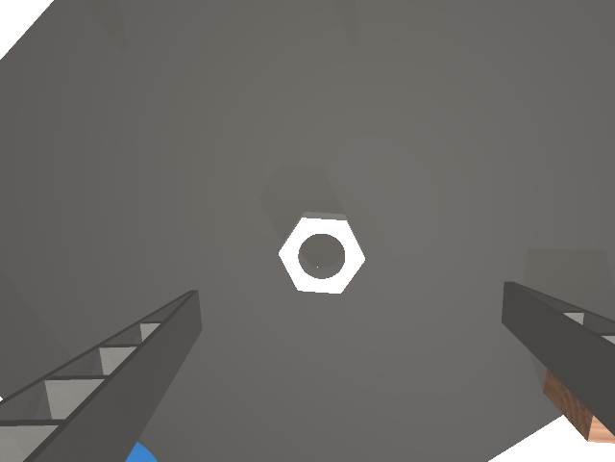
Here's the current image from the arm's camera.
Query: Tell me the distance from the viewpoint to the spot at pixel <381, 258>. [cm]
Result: 21.5 cm
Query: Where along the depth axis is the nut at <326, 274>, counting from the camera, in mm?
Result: 204 mm
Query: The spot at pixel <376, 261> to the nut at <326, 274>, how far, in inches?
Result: 1.2 in
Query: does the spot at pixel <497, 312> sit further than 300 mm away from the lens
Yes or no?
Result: no
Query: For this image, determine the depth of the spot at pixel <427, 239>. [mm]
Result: 212 mm
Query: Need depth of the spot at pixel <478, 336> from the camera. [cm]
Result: 22.2 cm
